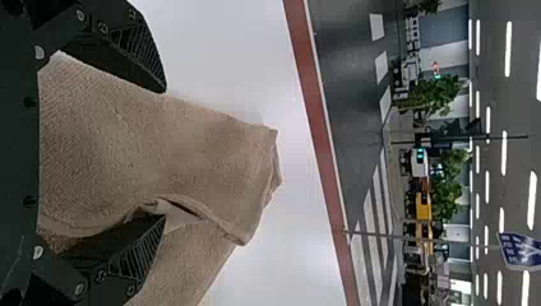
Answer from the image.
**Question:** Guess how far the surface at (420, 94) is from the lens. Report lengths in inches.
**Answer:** 314.7 in

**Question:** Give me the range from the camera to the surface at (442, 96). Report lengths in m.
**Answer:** 7.841 m

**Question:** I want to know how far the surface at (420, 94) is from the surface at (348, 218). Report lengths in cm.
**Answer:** 595.8 cm

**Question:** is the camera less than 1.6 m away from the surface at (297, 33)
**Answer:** no

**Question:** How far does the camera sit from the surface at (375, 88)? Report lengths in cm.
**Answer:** 588.3 cm

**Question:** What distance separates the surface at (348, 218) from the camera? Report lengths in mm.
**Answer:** 3744 mm

